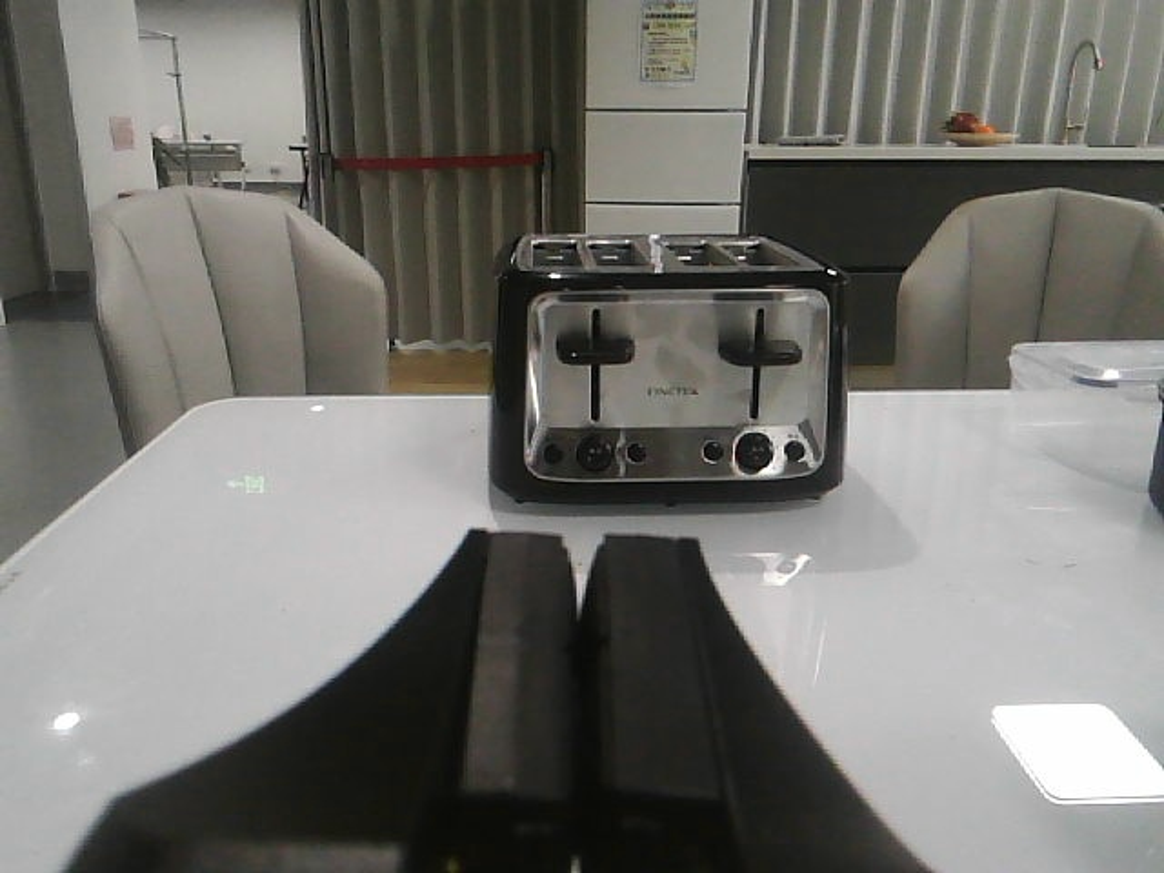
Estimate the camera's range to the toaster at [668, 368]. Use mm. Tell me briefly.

About 628 millimetres.

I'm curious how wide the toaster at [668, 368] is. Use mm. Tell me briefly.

Close to 246 millimetres.

